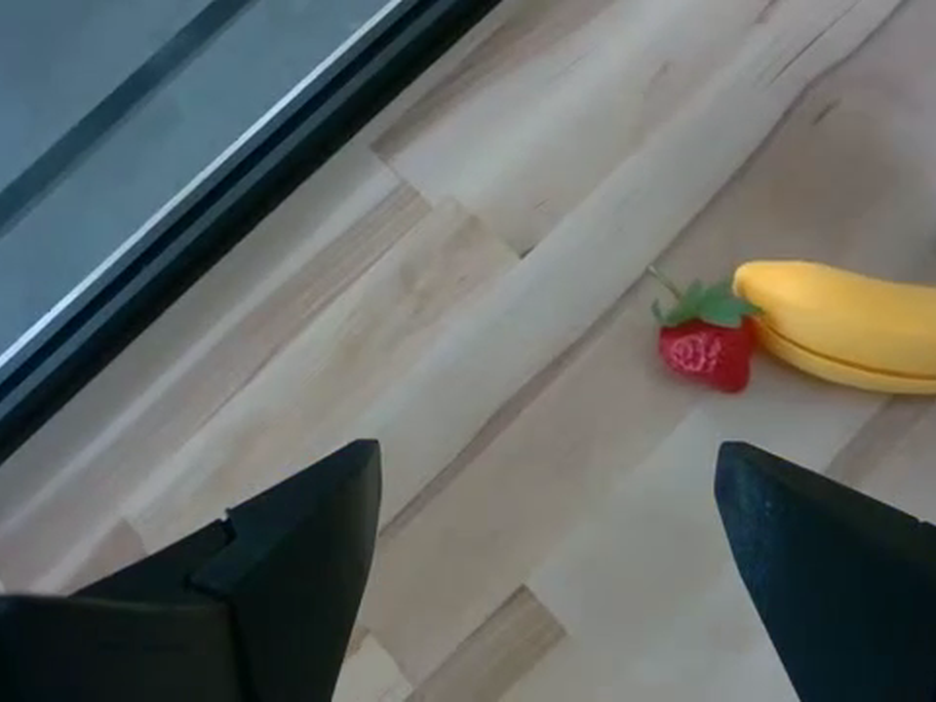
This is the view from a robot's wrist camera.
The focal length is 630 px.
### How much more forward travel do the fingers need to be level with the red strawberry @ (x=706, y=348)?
9.8cm.

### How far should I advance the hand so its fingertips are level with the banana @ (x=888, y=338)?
9.0cm.

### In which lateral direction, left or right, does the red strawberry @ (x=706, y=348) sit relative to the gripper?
Right.

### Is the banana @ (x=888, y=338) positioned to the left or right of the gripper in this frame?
Right.

